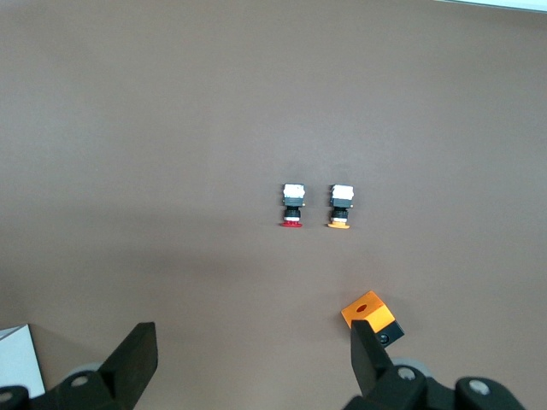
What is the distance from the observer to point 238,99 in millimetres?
593

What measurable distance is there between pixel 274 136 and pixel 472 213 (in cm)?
39.7

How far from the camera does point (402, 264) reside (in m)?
0.62

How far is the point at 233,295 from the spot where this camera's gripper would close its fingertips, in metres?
0.47

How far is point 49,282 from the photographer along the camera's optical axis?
0.61m

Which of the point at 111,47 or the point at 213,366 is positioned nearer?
the point at 111,47

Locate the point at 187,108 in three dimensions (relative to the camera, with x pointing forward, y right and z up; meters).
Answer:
(0.592, -0.158, 0.175)

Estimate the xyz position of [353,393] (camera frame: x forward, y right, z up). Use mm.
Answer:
(640, 152, -365)

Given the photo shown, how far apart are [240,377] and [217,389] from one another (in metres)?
0.05

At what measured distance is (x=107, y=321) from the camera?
2.027 ft

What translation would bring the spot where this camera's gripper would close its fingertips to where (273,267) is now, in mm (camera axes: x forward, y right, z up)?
(454, 8, -55)

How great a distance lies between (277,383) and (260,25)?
66.6 centimetres

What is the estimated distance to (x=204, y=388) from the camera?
24.92 inches

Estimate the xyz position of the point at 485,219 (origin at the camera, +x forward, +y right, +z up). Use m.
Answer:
(0.617, 0.394, -0.024)

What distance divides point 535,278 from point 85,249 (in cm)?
85.3

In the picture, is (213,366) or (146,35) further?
(213,366)

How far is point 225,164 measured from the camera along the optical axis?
1.973 feet

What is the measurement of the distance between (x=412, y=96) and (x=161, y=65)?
0.45 metres

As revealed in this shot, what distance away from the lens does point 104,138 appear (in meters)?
0.59

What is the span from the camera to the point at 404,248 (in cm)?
61.9

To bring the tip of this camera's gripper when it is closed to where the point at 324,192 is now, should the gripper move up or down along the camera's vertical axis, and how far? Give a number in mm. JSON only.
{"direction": "up", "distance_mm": 85}

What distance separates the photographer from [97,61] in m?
0.58

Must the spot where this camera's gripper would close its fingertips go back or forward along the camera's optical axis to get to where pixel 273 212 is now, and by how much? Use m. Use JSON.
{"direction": "forward", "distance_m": 0.446}

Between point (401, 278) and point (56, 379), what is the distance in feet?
2.24

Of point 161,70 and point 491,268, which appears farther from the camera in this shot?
point 491,268
